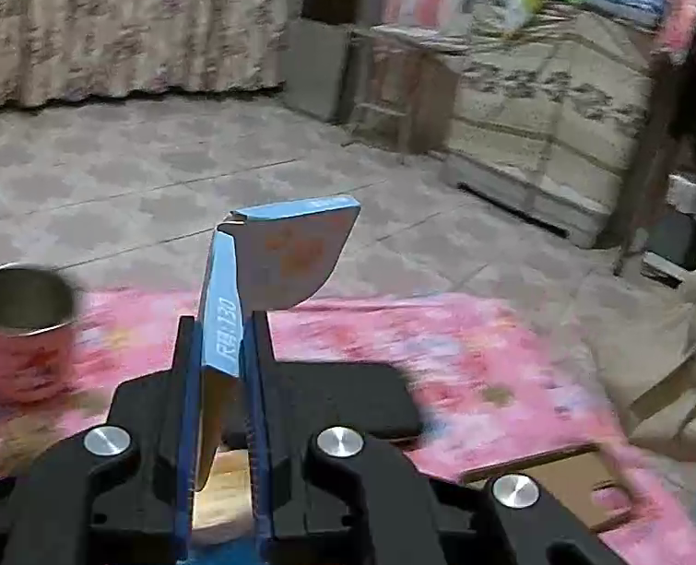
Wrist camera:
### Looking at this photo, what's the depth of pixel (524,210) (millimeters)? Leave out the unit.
2214

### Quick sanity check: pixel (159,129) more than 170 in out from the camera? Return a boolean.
False

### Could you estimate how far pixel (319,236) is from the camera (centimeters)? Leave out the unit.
17

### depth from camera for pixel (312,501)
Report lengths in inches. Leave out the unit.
3

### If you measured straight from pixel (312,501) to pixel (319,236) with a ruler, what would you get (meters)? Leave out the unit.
0.11

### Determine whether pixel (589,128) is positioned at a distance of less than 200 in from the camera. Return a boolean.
True

